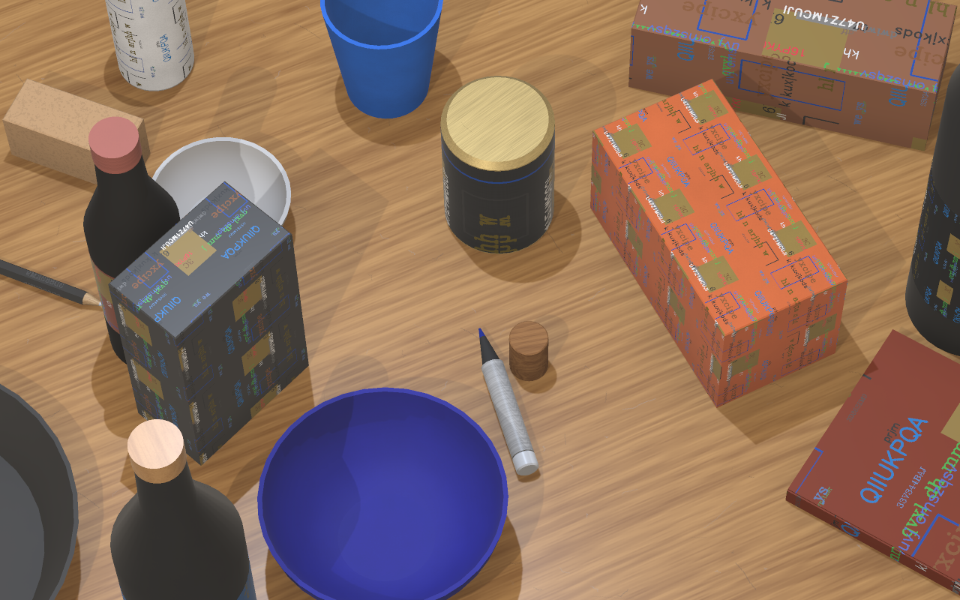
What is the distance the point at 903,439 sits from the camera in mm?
1925

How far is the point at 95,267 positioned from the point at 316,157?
22.9cm

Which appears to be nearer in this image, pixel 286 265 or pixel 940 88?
pixel 286 265

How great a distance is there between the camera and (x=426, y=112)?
207.7cm

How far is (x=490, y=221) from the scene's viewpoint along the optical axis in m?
1.978

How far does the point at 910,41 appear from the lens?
2016 mm

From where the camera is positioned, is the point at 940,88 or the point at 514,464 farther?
the point at 940,88

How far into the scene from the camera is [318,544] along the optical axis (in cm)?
190.1

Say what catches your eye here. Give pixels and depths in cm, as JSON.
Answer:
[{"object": "cylinder", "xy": [529, 351], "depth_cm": 193.7}]

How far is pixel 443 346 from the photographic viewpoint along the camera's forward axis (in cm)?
198.2

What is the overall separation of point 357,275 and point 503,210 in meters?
0.115

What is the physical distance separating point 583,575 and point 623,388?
137 millimetres

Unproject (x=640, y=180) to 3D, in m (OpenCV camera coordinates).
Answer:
(0.103, -0.077, 1.933)

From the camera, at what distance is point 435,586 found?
1.878 metres

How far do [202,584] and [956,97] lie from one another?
530 mm

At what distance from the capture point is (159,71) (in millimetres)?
2065

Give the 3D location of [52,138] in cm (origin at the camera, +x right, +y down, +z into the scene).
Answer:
(-28.7, -10.9, 202.0)
